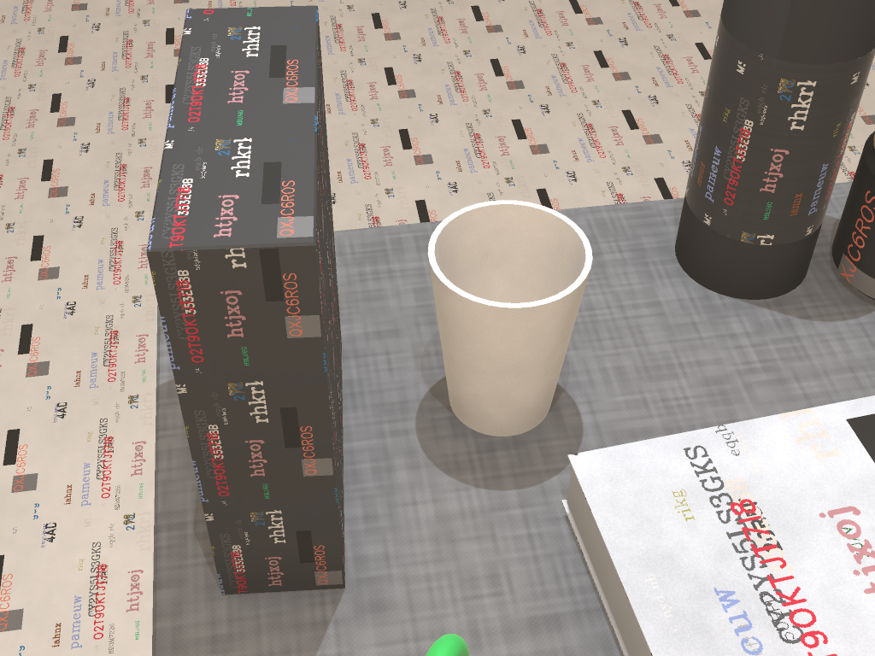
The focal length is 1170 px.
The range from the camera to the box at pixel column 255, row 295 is 39 cm.
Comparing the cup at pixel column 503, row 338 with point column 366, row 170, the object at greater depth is point column 366, row 170.
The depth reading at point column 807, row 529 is 50 cm.
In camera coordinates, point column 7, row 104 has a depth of 190 cm.
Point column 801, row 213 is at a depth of 61 cm.
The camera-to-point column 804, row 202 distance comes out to 60 cm.
